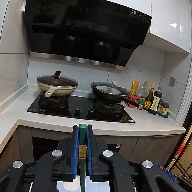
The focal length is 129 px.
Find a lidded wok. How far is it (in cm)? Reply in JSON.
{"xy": [57, 86], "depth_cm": 83.4}
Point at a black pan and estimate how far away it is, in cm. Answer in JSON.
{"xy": [109, 91], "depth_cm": 98.2}
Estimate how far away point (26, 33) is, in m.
0.900
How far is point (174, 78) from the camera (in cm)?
106.8
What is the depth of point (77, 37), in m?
0.952
